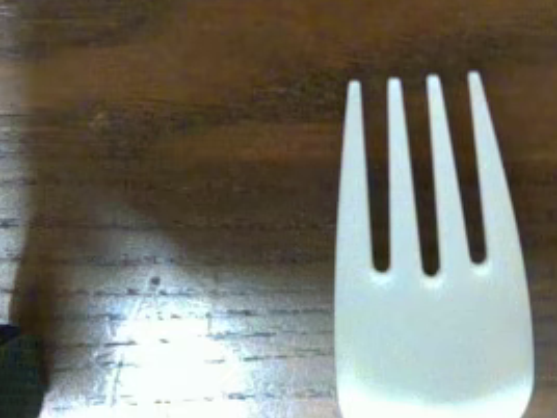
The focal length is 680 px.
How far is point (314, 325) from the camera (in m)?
0.097
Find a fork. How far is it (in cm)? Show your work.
Location: (433, 331)
Opposite edges: (335, 295), (526, 295)
Size in pixels = 526 - 335 = 191 px
Real size ≈ 2.5 cm
Distance from the camera = focal length * real size / size in pixels = 680 * 2.5 / 191 = 8.9 cm
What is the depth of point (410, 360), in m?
0.089
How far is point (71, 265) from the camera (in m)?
0.094
